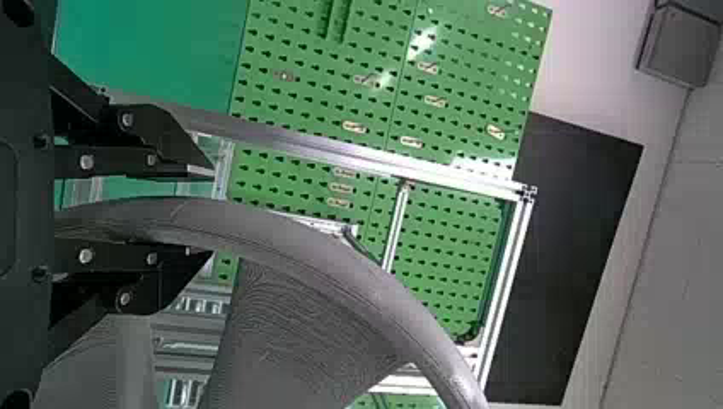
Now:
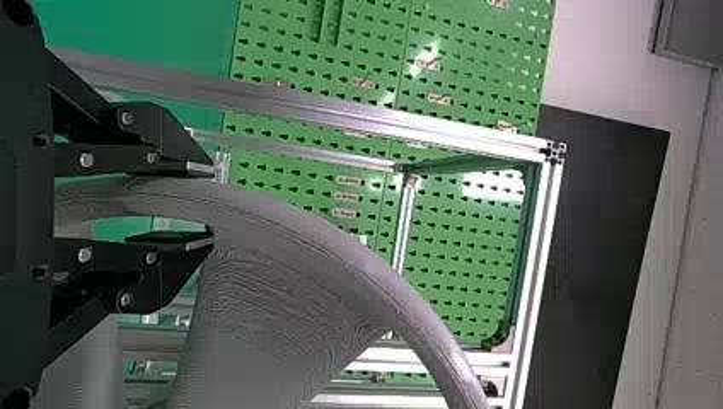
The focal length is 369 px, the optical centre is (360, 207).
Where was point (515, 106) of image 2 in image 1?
[505, 112]
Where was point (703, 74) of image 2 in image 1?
[680, 93]
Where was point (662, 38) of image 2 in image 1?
[646, 56]
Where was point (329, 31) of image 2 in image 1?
[336, 28]
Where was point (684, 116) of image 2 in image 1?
[659, 131]
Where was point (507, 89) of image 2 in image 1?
[498, 96]
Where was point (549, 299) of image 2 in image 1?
[520, 291]
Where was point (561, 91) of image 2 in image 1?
[549, 99]
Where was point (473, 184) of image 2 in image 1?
hidden
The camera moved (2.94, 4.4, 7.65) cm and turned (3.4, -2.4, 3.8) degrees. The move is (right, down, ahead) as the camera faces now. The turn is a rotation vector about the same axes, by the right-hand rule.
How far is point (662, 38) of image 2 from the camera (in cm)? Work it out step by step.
In image 1: (646, 56)
Lens distortion: small
Corrected for the turn = (646, 56) rotated by (-3.4, 2.4, -3.8) degrees = (654, 57)
Shift in y = 57 - 38 = 19 px
Pixels from centre = 57 - 207 = -150 px
Depth = (focal length × move down - pixels from centre × move ahead) / shift = (369 × 4.4 - (-150) × 7.65) / 19 = (1623.6 - (-1147.5)) / 19 = 2771.1 / 19 = 145.8 cm
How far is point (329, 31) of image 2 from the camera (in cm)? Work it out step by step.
In image 1: (336, 28)
Lens distortion: small
Corrected for the turn = (336, 28) rotated by (-3.4, 2.4, -3.8) degrees = (341, 56)
Shift in y = 56 - 31 = 25 px
Pixels from centre = 56 - 207 = -151 px
Depth = (focal length × move down - pixels from centre × move ahead) / shift = (369 × 4.4 - (-151) × 7.65) / 25 = (1623.6 - (-1155.15)) / 25 = 2778.75 / 25 = 111.2 cm
